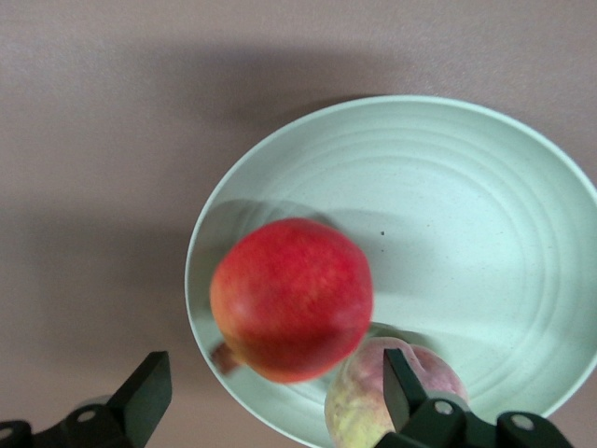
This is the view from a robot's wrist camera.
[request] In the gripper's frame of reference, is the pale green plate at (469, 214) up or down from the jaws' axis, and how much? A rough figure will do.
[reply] 6 cm up.
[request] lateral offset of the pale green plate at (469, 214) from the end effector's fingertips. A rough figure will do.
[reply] 10 cm right.
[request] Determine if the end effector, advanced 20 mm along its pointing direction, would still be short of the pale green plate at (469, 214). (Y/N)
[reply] Y.
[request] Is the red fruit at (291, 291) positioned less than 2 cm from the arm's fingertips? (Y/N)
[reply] N.
